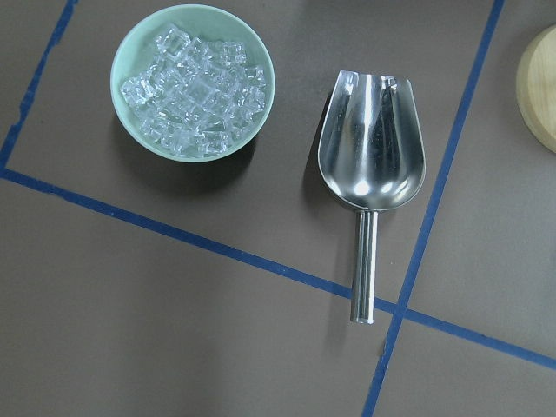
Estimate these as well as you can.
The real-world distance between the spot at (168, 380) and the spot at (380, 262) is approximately 8.9 inches.
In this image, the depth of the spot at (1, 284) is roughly 14.3 inches.
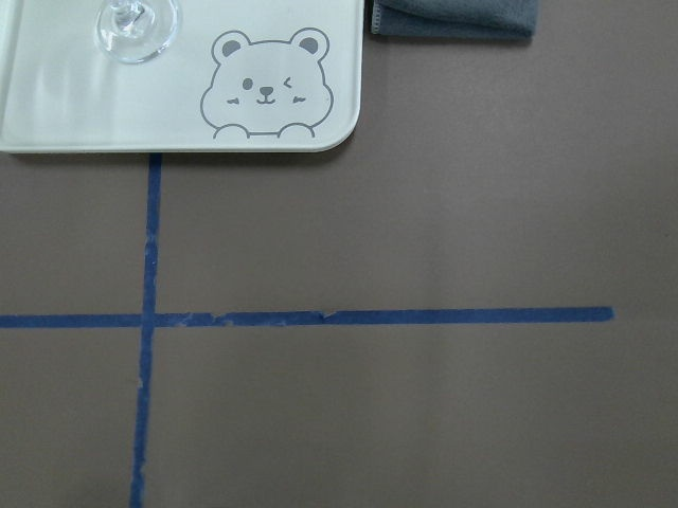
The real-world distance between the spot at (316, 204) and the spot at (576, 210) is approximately 7.2 inches.
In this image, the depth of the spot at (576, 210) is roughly 13.4 inches.
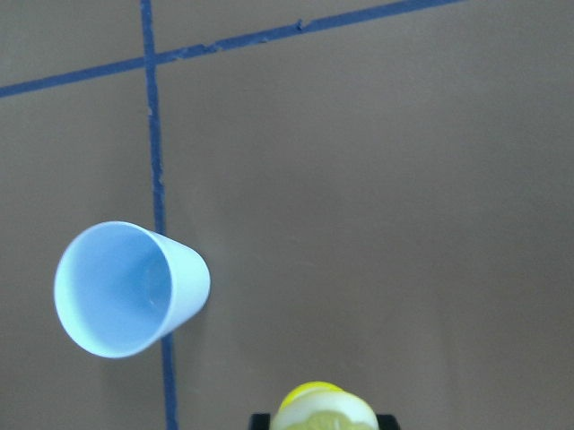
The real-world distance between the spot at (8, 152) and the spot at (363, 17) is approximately 12.8 inches.
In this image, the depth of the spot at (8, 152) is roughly 14.4 inches.
